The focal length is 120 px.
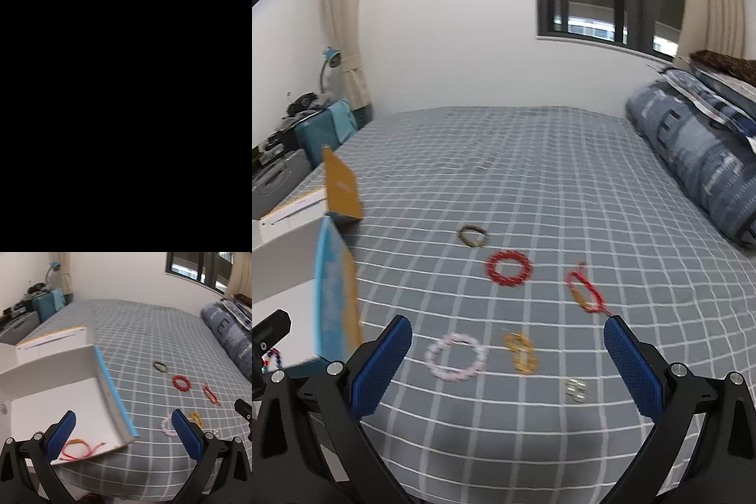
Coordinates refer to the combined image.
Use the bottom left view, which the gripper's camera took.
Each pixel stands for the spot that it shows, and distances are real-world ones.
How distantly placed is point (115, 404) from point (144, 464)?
0.495 ft

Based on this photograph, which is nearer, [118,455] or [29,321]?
[118,455]

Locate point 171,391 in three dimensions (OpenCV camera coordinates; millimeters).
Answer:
(143, 43, 358)

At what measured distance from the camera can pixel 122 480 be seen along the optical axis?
0.593 feet

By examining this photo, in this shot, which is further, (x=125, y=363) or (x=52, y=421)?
(x=125, y=363)

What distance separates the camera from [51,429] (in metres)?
0.071

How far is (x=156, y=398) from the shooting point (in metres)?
0.336

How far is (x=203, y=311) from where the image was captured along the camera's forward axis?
897 mm

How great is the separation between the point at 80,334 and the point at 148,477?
1.762 ft

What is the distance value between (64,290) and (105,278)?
17.01 inches

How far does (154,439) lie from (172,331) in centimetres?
72.8

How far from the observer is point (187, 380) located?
0.391 metres

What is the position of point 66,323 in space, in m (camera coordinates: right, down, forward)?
(-0.423, -0.389, 0.712)

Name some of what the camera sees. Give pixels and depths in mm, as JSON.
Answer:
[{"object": "white cardboard box", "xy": [50, 375], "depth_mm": 275}]

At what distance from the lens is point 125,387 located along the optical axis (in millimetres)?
354

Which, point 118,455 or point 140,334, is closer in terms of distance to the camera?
point 118,455

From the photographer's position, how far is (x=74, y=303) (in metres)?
0.970

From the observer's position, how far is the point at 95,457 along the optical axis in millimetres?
211
